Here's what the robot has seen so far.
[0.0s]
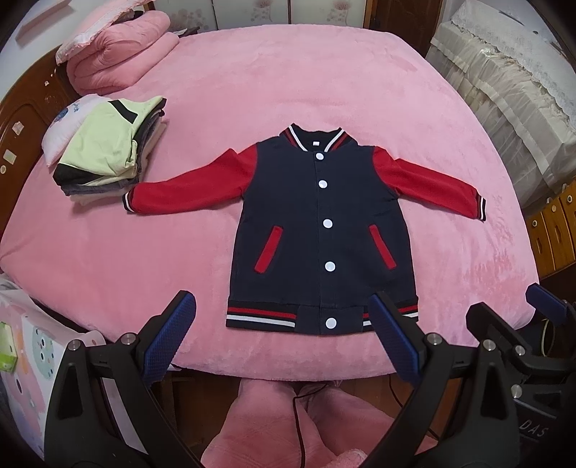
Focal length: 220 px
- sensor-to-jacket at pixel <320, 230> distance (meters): 0.459
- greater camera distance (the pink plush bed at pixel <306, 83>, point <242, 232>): pink plush bed at pixel <306, 83>
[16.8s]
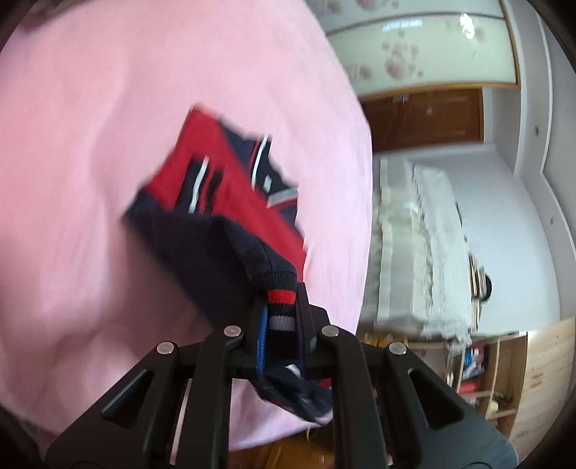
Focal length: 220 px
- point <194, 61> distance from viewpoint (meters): 0.252
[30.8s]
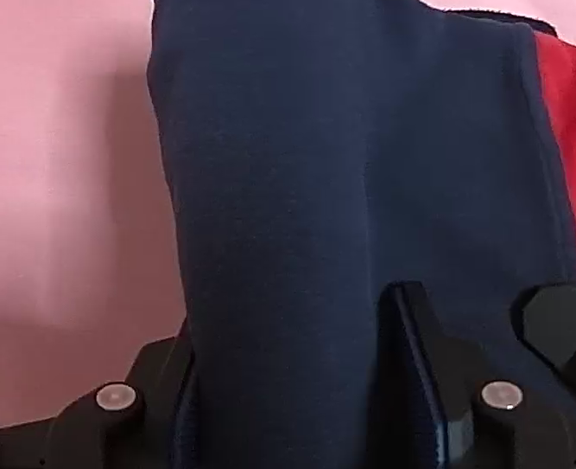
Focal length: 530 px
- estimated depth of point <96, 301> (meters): 0.353
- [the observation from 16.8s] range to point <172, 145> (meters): 0.239
